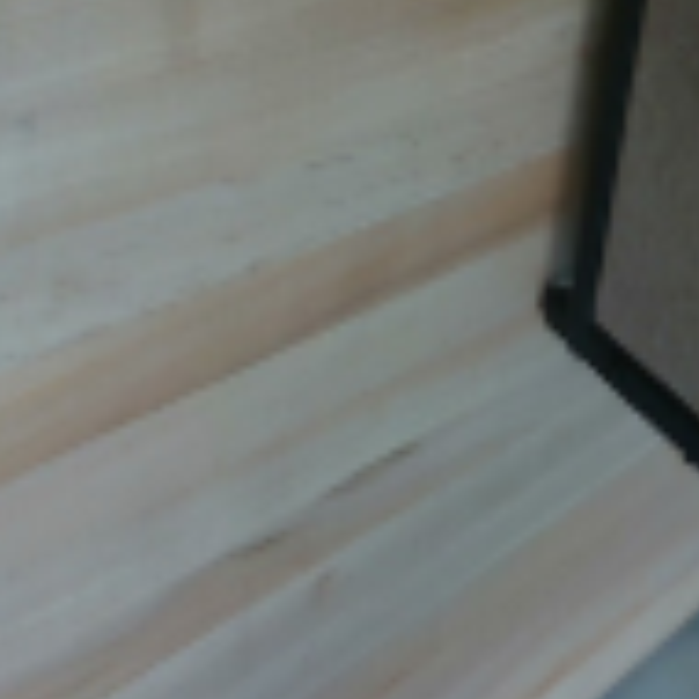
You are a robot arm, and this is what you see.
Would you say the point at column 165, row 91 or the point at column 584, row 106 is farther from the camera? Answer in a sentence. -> Ranking the point at column 165, row 91 and the point at column 584, row 106 by depth, the farther comes out as the point at column 584, row 106.
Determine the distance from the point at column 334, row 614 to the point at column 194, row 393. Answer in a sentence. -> The real-world distance between the point at column 334, row 614 and the point at column 194, row 393 is approximately 6.3 inches.
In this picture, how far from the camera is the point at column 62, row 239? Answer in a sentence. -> In this image, the depth of the point at column 62, row 239 is roughly 13.7 inches.
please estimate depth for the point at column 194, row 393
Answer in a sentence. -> The distance between the lens and the point at column 194, row 393 is 16.1 inches.
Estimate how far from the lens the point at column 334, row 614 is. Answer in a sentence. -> The camera's distance to the point at column 334, row 614 comes out to 20.5 inches.
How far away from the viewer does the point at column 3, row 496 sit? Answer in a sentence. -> Measured from the camera, the point at column 3, row 496 is 14.6 inches away.
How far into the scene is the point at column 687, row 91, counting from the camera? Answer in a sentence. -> The z-distance from the camera to the point at column 687, row 91 is 17.6 inches.
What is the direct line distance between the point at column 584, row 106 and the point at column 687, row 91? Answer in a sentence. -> Going straight from the point at column 584, row 106 to the point at column 687, row 91 covers 2.7 inches.
